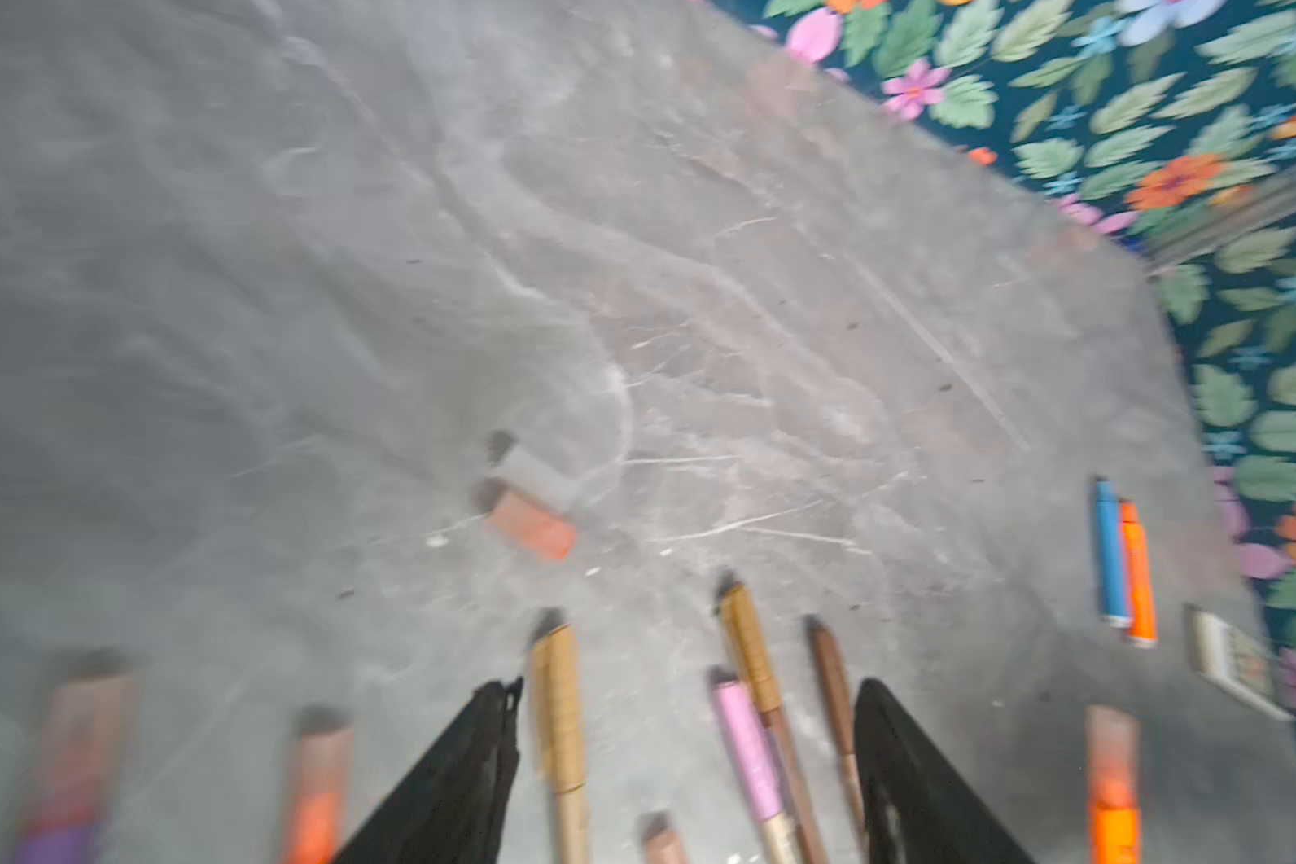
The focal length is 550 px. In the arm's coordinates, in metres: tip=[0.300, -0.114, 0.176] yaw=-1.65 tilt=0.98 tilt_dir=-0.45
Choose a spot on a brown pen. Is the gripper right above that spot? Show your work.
Brown pen: at (737, 611)
Where the gripper would land: (493, 689)
Offset right in the picture ≈ 0.113 m
Offset up in the picture ≈ 0.031 m
Picture right, in the arm's axes = (cos(yaw), sin(yaw)) = (cos(-1.65), sin(-1.65)) = (-0.079, -0.997)
Picture up, in the arm's axes = (-sin(yaw), cos(yaw)) = (0.997, -0.079)
Move = offset right * picture right + offset up * picture up = 0.113 * (-0.079, -0.997) + 0.031 * (0.997, -0.079) = (0.022, -0.115) m
Target = tip + move = (0.300, -0.114) + (0.022, -0.115) = (0.322, -0.229) m
Distance to move = sqrt(0.022^2 + (-0.115)^2) = 0.117 m
Lined up (within 0.02 m)? 0.117 >= 0.02, so no
